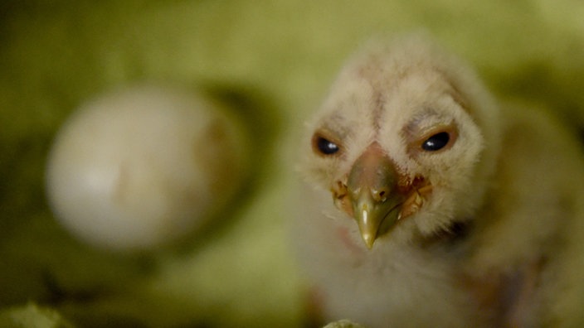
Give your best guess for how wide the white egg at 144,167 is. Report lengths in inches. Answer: Approximately 1.3 inches.
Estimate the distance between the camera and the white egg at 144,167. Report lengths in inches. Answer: Approximately 7.2 inches.
